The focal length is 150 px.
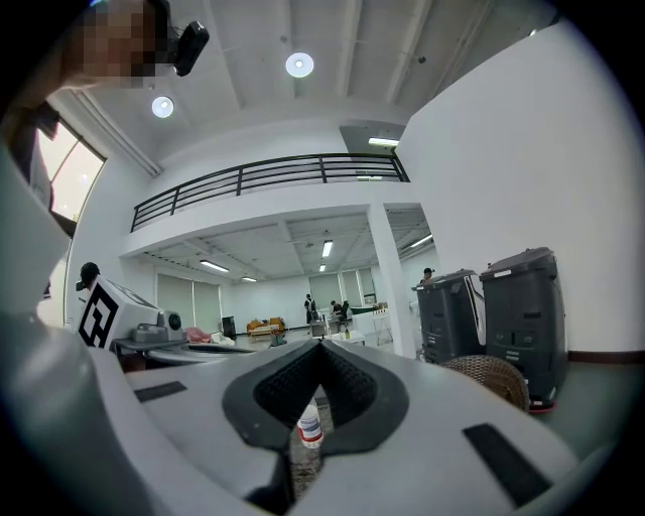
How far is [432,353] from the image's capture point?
1285 mm

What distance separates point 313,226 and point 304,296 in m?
3.388

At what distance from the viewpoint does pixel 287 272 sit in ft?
19.178

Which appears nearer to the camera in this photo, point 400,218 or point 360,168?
point 360,168

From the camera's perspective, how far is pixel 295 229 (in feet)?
10.107

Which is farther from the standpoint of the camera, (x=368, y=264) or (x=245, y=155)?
(x=368, y=264)

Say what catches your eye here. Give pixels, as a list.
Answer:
- bottle (308,427)

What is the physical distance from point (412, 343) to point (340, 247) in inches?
130.47

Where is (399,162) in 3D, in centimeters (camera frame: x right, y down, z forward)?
(154.8, -202.3, 252.8)

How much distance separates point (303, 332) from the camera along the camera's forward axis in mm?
5421

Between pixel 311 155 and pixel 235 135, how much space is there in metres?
1.994

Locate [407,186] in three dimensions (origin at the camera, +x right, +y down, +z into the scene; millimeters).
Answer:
(1490, -1343, 2289)

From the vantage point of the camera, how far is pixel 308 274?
19.108ft

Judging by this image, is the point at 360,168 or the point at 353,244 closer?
the point at 360,168

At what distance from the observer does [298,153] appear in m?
2.612

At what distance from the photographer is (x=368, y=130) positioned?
327.9 cm

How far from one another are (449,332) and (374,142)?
5.304 metres

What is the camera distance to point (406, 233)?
414.4 cm
